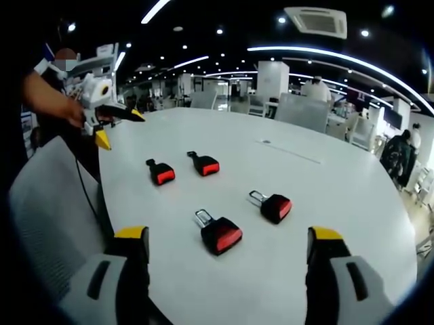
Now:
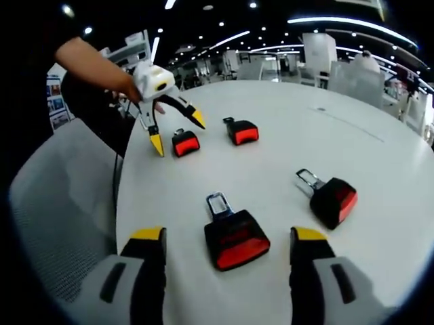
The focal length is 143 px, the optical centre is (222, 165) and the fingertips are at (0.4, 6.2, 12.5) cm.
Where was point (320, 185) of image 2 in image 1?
[265, 199]
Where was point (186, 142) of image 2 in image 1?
[165, 173]
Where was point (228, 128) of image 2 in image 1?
[194, 162]
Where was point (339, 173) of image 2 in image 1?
[279, 191]
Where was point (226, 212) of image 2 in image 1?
[211, 219]
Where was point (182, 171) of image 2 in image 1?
[164, 196]
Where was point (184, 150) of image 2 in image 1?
[163, 180]
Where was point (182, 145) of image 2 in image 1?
[161, 176]
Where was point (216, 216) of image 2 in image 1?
[206, 222]
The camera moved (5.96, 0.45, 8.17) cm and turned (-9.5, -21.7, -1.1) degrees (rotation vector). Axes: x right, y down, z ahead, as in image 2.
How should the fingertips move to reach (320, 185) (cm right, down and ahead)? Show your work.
In image 1: (265, 199)
Lens distortion: too large to triangulate
Depth ≈ 14.5 cm
Right of the camera ≈ 12.1 cm
Down from the camera ≈ 2.4 cm
Offset = (right, down, depth) - fingertips = (12.1, 2.4, 14.5) - (0.4, 6.2, 12.5) = (11.7, -3.8, 2.0) cm
Is that point where the fingertips would close? no
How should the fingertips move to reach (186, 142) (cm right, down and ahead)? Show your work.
In image 1: (165, 173)
Lens distortion: too large to triangulate
Depth ≈ 26.1 cm
Right of the camera = (x - centre x) * depth / focal length = (186 - 222) * 26.1 / 143 = -6.6 cm
Down from the camera = (y - centre y) * depth / focal length = (142 - 165) * 26.1 / 143 = -4.2 cm
Offset = (right, down, depth) - fingertips = (-6.6, -4.2, 26.1) - (0.4, 6.2, 12.5) = (-7.0, -10.4, 13.6) cm
Is that point where the fingertips would close? no
